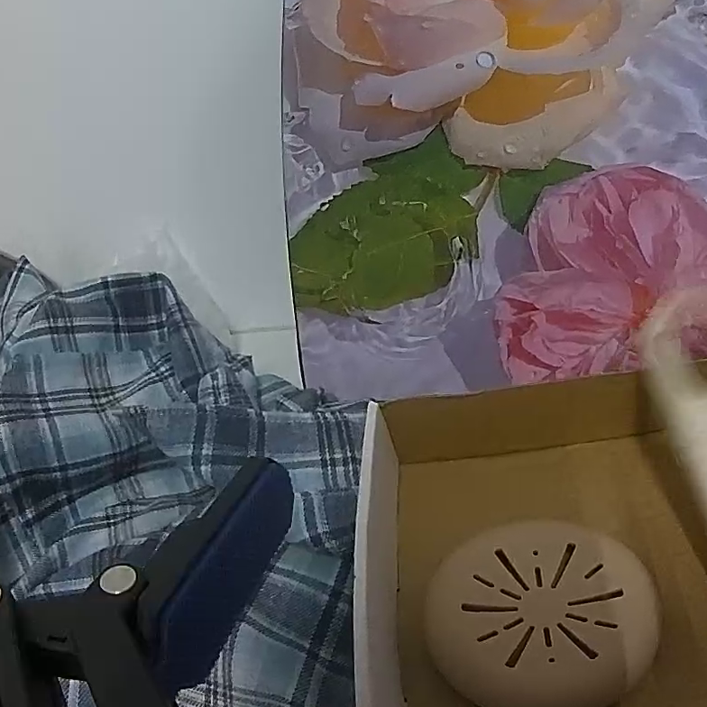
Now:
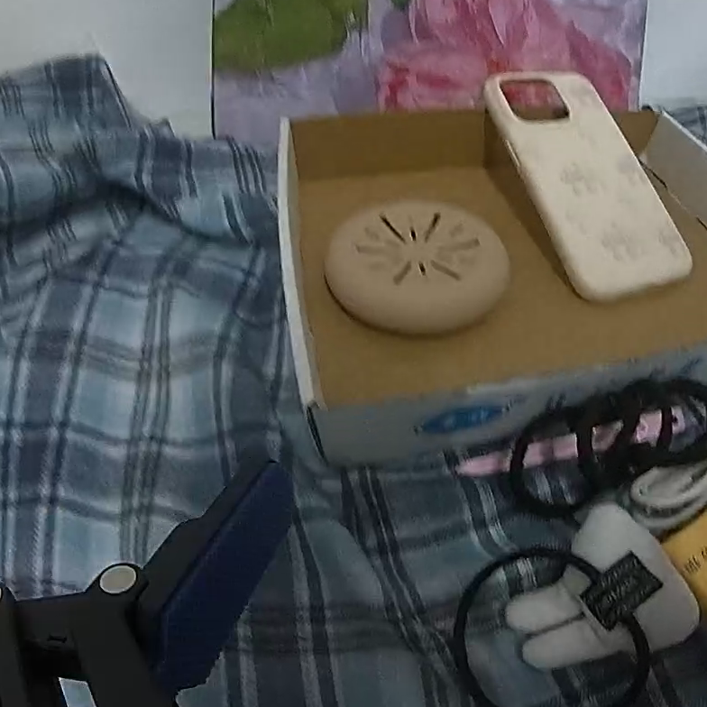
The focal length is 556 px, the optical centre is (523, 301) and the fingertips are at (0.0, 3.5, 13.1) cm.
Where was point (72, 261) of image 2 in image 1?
[137, 533]
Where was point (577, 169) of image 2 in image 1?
out of view
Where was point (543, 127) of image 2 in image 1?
out of view
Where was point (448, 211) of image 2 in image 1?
[585, 537]
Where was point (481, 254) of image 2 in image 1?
[624, 608]
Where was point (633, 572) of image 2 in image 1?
out of view
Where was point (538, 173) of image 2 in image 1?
[706, 472]
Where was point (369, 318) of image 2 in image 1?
[478, 700]
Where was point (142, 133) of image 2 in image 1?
[201, 402]
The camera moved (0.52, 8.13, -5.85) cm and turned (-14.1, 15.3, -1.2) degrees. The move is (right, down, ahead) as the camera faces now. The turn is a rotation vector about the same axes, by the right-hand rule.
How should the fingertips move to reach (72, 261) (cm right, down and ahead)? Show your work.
Same point in image 1: (137, 533)
Lens distortion: noticeable, but triangulation still works here
With the camera's turn undone = (137, 533) rotated by (14.1, -15.3, 1.2) degrees = (-98, 412)
Shift in x = -98 − 72 = -170 px
Pixels from centre = -98 − 523 = -621 px
Depth = (focal length × move right − pixels from centre × move ahead) ÷ shift = (556 × 0.52 − (-621) × (-5.85)) ÷ (-170) = (289.12 − 3632.85) ÷ (-170) = -3343.73 ÷ (-170) = 19.7 cm
Right of the camera ≈ -21.2 cm
Down from the camera ≈ -1.8 cm
Offset = (right, down, depth) − fingertips = (-21.2, -1.8, 19.7) − (0.0, 3.5, 13.1) = (-21.2, -5.3, 6.6) cm
Between the fingers? no
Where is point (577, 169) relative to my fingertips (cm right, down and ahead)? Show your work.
Same point in image 1: out of view, so can't triangulate
Depth ≈ 28.4 cm
Right of the camera ≈ 2.8 cm
Down from the camera ≈ -6.9 cm
Offset = (right, down, depth) − fingertips = (2.8, -6.9, 28.4) − (0.0, 3.5, 13.1) = (2.8, -10.4, 15.3) cm
Between the fingers? no
